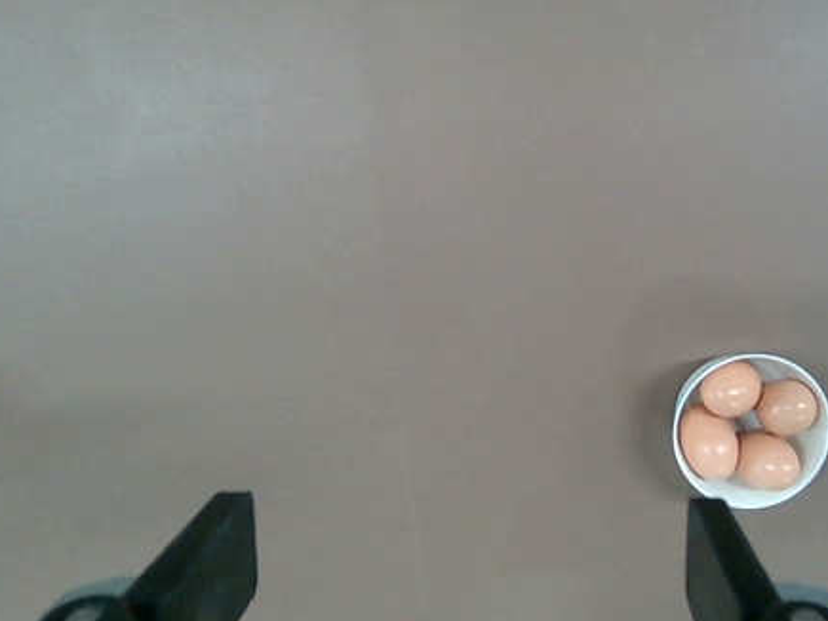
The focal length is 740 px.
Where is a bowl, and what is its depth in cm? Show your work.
Position in the image: (811, 442)
Edge pixels: (751, 355), (751, 507)
Apparent size = 507 - 355 = 152 px
Actual size ≈ 11.3 cm
Distance from the camera = focal length * actual size / apparent size = 740 * 11.3 / 152 = 55.0 cm
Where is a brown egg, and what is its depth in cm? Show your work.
Position in the image: (769, 465)
Edge pixels: (739, 460), (798, 460)
Apparent size = 798 - 739 = 59 px
Actual size ≈ 4.3 cm
Distance from the camera = focal length * actual size / apparent size = 740 * 4.3 / 59 = 53.9 cm
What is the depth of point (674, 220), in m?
0.570
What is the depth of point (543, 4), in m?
0.550
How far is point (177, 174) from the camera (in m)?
0.559
